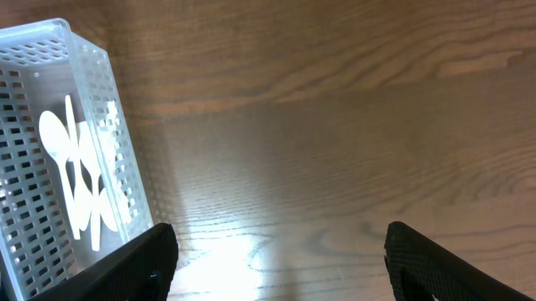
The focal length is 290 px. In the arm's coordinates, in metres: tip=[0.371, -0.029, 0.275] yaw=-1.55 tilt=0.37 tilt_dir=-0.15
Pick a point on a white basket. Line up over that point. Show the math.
White basket: at (52, 66)
Going straight down, the gripper lands at: (261, 152)
Offset right in the image ≈ -0.258 m
Offset up in the image ≈ 0.107 m
Image right, in the arm's axes = (cos(yaw), sin(yaw)) = (cos(-1.55), sin(-1.55)) = (0.021, -1.000)
Image up, in the arm's axes = (-sin(yaw), cos(yaw)) = (1.000, 0.021)
Move = offset right × image right + offset up × image up = -0.258 × (0.021, -1.000) + 0.107 × (1.000, 0.021) = (0.102, 0.260) m
Target = tip + move = (0.371, -0.029) + (0.102, 0.260) = (0.473, 0.231) m
Distance to move = √(0.102² + 0.260²) = 0.279 m
Lined up before the move (within 0.02 m)? 0.279 ≥ 0.02, so no
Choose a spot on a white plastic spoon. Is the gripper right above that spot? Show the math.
White plastic spoon: at (85, 154)
Going straight down, the gripper lands at: (261, 152)
Offset right in the image ≈ -0.218 m
Offset up in the image ≈ -0.002 m
Image right, in the arm's axes = (cos(yaw), sin(yaw)) = (cos(-1.55), sin(-1.55)) = (0.021, -1.000)
Image up, in the arm's axes = (-sin(yaw), cos(yaw)) = (1.000, 0.021)
Move = offset right × image right + offset up × image up = -0.218 × (0.021, -1.000) + (-0.002) × (1.000, 0.021) = (-0.007, 0.218) m
Target = tip + move = (0.371, -0.029) + (-0.007, 0.218) = (0.364, 0.189) m
Distance to move = √((-0.007)² + 0.218²) = 0.218 m
Lined up (within 0.02 m)? 0.218 ≥ 0.02, so no
